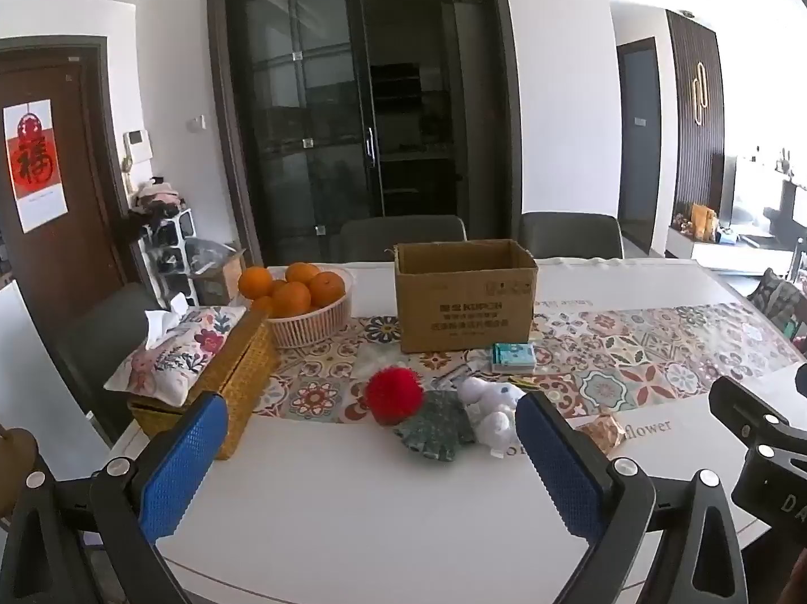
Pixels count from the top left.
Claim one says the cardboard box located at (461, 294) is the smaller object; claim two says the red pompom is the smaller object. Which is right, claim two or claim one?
Claim two.
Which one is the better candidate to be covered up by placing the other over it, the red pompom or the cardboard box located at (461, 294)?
The red pompom.
